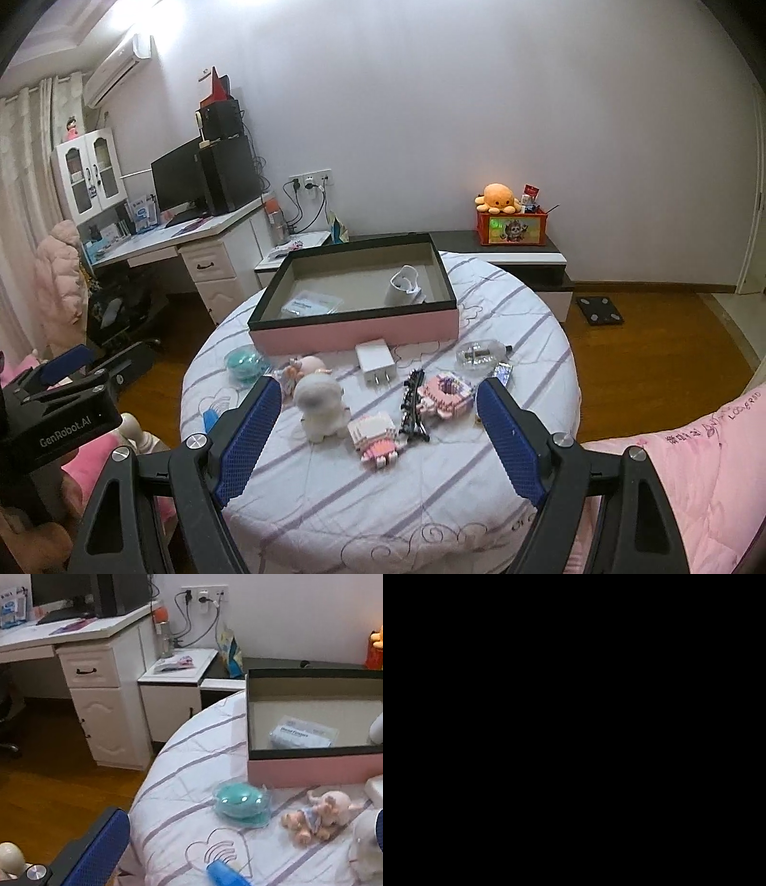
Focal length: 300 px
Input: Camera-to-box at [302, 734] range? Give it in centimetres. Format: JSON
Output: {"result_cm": 37.8}
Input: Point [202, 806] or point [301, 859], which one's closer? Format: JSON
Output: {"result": "point [301, 859]"}
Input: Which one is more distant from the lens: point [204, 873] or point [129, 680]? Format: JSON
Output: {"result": "point [129, 680]"}
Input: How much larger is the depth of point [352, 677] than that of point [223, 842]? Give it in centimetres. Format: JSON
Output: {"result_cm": 19.0}
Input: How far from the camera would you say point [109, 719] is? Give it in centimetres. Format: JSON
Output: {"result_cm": 135.7}
